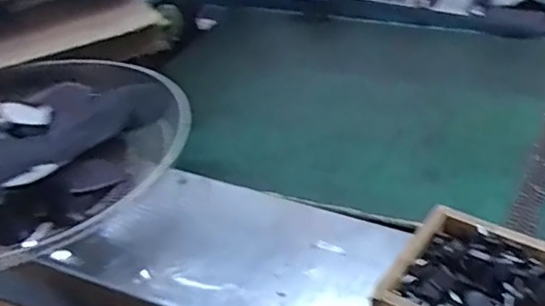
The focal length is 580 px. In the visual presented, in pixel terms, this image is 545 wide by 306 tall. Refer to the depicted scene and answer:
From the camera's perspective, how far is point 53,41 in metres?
1.115

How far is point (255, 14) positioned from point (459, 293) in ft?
3.008

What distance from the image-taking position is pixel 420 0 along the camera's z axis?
3.777 ft

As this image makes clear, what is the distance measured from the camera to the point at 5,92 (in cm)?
100.0

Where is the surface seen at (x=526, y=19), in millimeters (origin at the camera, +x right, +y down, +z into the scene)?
(490, -261, 1048)

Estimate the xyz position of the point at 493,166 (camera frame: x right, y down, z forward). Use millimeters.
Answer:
(319, 18, 781)

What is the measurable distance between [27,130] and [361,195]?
19.09 inches

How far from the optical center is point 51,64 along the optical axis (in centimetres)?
102.7

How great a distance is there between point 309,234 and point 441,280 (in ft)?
0.691

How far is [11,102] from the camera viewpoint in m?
0.968

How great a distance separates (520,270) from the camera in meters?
0.528

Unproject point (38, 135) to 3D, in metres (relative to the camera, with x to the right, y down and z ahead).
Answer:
(-0.316, -0.020, 0.938)

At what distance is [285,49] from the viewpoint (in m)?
1.230

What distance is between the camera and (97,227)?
0.769 m

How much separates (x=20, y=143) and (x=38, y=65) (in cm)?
15.6

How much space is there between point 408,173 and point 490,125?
0.148m

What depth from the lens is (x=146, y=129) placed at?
90.8cm
